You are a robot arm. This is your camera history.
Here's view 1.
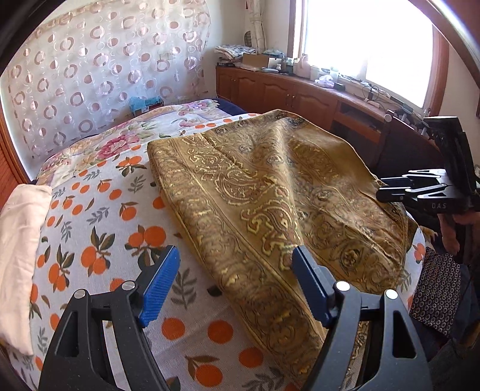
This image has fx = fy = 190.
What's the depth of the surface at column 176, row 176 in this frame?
Roughly 21.5 centimeters.

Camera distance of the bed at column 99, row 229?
About 17.6 centimeters.

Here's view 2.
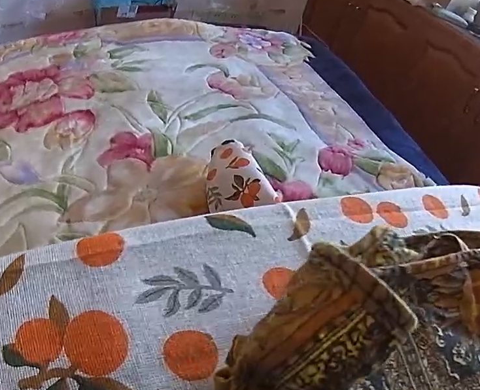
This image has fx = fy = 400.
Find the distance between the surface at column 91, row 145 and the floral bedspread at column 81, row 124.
Around 7.2 centimeters.

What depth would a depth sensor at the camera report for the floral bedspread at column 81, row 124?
The depth is 69.1 centimeters.

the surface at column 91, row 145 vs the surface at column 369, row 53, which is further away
The surface at column 369, row 53 is deeper.

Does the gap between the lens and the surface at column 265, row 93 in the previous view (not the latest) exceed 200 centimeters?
no

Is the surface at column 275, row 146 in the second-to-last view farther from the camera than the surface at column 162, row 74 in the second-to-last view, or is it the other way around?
The surface at column 162, row 74 in the second-to-last view is deeper.

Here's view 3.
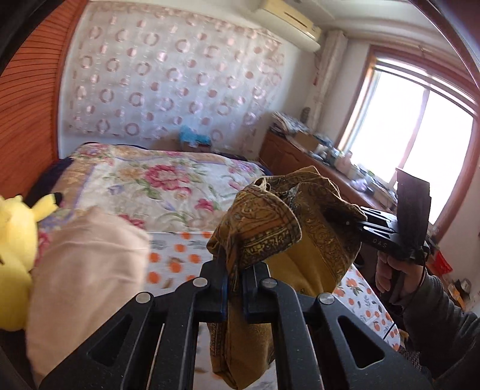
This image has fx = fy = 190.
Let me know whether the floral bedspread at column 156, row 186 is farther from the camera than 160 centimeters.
no

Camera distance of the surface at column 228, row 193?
Depth: 105.0 centimeters.

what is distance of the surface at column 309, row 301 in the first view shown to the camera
7.7 centimeters.

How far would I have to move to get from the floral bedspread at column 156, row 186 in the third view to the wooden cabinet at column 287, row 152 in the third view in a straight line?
The distance is about 145.8 centimeters.

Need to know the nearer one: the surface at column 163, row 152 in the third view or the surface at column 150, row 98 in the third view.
The surface at column 163, row 152 in the third view is the nearer one.

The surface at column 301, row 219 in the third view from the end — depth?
It's about 18.2 centimeters away.

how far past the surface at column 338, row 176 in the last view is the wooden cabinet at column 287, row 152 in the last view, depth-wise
Roughly 44.9 centimeters.

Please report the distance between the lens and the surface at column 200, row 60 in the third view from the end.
155.6 centimeters, roughly.

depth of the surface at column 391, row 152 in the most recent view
The camera is 128.5 centimeters from the surface at column 391, row 152 in the most recent view.

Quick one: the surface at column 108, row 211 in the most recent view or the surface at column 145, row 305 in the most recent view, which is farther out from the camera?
The surface at column 108, row 211 in the most recent view is further.

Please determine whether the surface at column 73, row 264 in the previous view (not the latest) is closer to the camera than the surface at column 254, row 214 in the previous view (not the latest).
yes

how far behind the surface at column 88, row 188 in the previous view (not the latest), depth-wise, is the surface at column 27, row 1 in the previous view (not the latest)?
81.4 centimeters more distance.

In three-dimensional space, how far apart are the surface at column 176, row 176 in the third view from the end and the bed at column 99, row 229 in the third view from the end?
11.7 centimeters or so.

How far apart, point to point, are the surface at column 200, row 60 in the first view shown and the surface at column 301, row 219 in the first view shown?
210.5 centimeters

